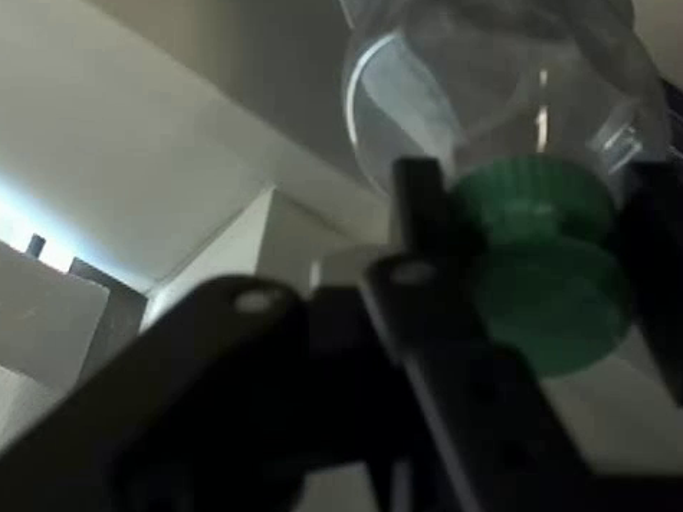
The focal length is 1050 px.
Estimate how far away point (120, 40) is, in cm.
32.8
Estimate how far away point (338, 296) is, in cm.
13.1
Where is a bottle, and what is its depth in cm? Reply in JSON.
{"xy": [501, 76], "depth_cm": 17.1}
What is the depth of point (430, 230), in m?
0.14
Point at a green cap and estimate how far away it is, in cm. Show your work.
Location: (545, 281)
Opposite edges: (525, 156), (564, 373)
Span in the image = √((564 − 525)² + (373 − 156)²) = 220 px
Actual span ≈ 3.3 cm
Distance from the camera = focal length × actual span / span in the image = 1050 × 3.3 / 220 = 15.8 cm
